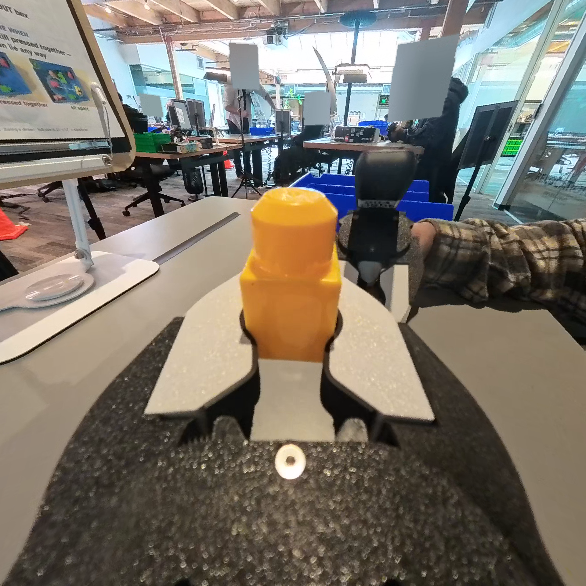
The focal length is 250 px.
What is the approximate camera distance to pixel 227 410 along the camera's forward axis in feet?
0.220

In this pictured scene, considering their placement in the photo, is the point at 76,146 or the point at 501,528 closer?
the point at 501,528

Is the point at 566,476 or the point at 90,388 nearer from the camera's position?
the point at 566,476

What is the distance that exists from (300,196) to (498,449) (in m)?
0.080

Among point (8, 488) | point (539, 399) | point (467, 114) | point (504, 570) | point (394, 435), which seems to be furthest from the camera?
point (467, 114)

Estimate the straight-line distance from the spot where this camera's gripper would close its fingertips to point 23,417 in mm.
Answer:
249

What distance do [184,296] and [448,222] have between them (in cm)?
37.5

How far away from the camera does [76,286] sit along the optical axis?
334 mm

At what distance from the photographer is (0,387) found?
0.220m

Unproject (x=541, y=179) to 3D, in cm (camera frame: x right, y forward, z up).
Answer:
(313.1, 309.6, 142.4)

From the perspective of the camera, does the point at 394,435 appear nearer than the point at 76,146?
Yes

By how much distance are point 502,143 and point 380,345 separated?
5.456 meters

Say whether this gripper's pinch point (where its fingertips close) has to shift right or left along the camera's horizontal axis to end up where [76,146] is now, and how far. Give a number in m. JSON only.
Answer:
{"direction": "left", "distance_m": 0.257}

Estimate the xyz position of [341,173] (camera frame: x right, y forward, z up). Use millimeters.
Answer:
(642, 3223, 1570)

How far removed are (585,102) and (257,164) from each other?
4.024 metres

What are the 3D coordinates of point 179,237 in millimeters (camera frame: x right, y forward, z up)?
(-238, 515, 117)

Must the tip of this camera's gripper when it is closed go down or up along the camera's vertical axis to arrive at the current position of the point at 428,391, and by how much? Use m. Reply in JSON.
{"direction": "down", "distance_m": 0.037}

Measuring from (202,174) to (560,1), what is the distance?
5.086 meters

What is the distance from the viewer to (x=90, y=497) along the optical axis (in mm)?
47

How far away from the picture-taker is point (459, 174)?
4914mm

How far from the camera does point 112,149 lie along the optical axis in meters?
0.333

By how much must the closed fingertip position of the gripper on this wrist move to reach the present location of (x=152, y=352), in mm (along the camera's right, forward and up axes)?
(-44, -66, -28)

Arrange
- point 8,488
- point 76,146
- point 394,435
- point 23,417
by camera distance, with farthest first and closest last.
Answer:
point 76,146 → point 23,417 → point 8,488 → point 394,435

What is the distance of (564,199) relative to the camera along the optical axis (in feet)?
9.073

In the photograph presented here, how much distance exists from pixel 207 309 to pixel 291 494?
0.068 meters

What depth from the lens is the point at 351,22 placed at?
272.1cm

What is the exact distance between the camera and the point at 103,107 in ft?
1.046
